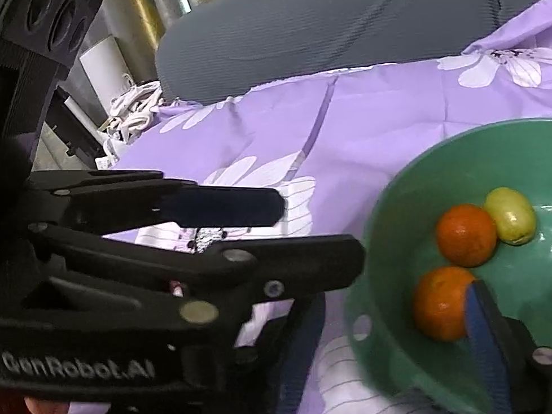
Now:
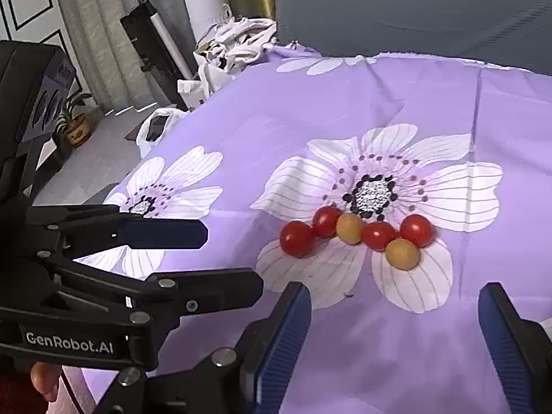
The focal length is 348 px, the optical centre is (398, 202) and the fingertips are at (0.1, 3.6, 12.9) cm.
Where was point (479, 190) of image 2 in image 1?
[294, 208]
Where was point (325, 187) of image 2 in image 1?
[174, 239]
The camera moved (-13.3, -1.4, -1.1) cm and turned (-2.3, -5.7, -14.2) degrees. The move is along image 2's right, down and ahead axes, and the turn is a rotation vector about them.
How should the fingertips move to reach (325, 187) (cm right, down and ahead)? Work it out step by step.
Same point in image 1: (174, 239)
Lens distortion: too large to triangulate
Depth ≈ 34.3 cm
Right of the camera = (x − centre x) × depth / focal length = (325 − 398) × 34.3 / 348 = -7.2 cm
Down from the camera = (y − centre y) × depth / focal length = (187 − 202) × 34.3 / 348 = -1.5 cm
Offset = (right, down, depth) − fingertips = (-7.2, -1.5, 34.3) − (0.1, 3.6, 12.9) = (-7.3, -5.1, 21.4) cm
Would closing now pinch that exact spot? no
